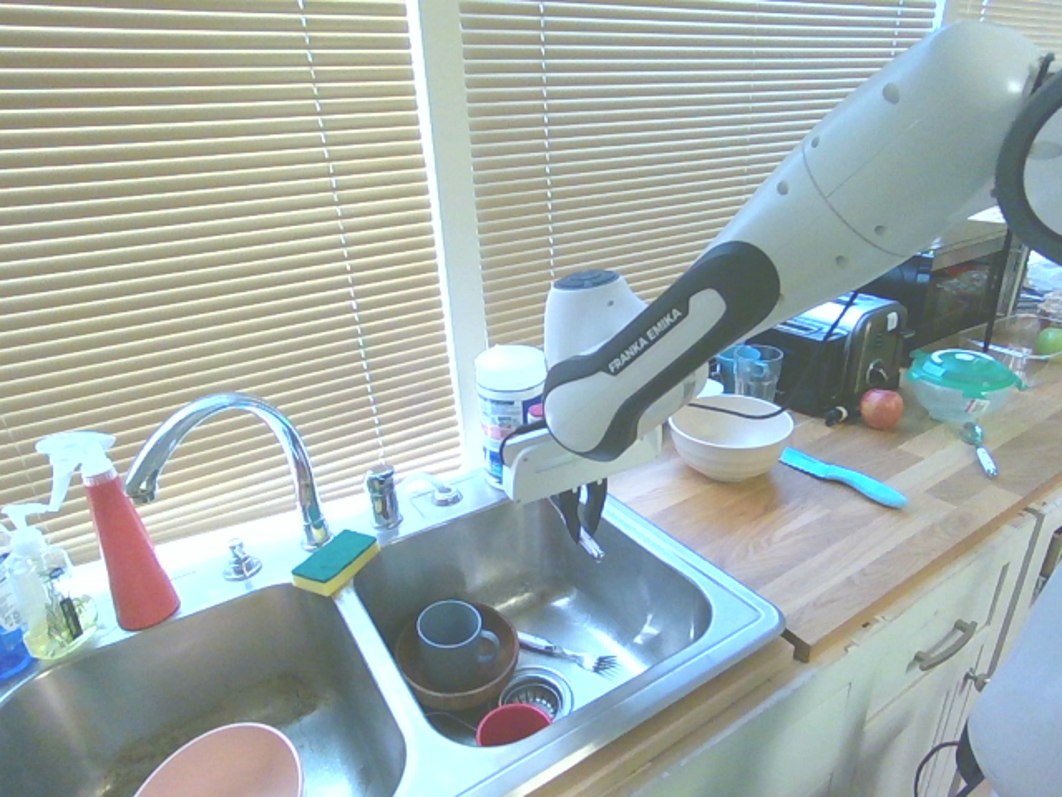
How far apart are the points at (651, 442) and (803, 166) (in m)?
0.415
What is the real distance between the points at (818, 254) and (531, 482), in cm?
40.7
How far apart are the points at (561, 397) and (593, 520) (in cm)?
29.9
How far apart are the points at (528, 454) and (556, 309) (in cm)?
16.5
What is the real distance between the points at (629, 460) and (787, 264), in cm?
38.9
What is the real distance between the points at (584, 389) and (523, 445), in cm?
18.5
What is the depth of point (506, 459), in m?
0.729
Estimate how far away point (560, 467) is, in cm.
74.9
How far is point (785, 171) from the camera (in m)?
0.449
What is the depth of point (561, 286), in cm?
65.7
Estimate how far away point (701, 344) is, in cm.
48.1
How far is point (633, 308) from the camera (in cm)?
63.7
